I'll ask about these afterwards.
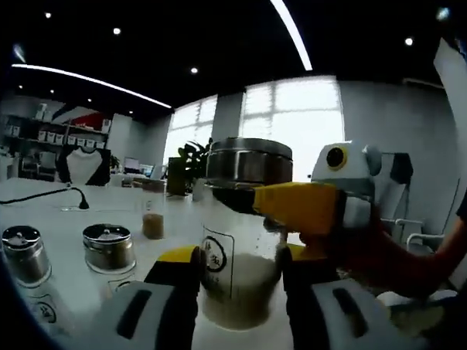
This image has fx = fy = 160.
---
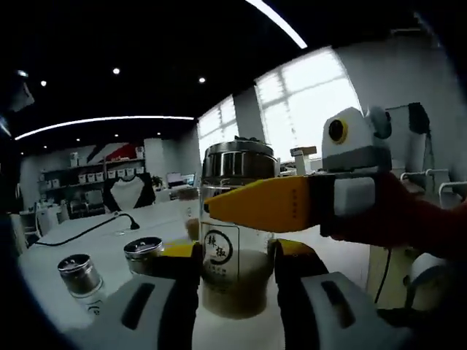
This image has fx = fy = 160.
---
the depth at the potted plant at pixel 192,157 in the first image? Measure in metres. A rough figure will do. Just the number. 0.9
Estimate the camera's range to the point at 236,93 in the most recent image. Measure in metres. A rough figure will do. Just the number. 3.0
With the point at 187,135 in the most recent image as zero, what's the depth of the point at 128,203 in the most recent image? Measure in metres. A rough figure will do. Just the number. -3.9
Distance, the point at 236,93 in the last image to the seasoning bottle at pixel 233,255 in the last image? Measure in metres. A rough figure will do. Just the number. 3.5
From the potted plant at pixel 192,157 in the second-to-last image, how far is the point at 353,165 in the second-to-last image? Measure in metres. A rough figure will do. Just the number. 0.9
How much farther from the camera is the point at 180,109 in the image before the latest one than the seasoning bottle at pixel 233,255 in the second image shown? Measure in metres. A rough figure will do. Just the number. 3.9
